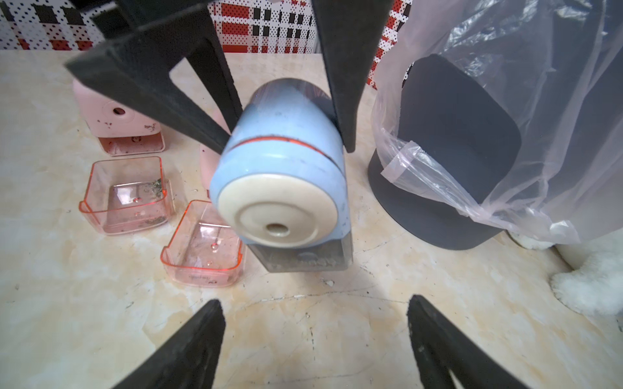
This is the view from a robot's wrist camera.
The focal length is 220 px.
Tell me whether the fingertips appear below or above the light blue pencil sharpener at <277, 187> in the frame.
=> below
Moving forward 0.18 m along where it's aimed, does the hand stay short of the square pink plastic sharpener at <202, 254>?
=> no
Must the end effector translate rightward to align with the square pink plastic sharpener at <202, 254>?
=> no
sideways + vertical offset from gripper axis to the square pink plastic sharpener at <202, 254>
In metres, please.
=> left by 0.103 m, down by 0.048 m
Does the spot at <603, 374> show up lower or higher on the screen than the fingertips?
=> lower
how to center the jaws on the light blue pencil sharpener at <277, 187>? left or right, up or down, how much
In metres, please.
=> left by 0.013 m, up by 0.055 m
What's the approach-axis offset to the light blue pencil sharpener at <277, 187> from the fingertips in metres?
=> 0.005 m
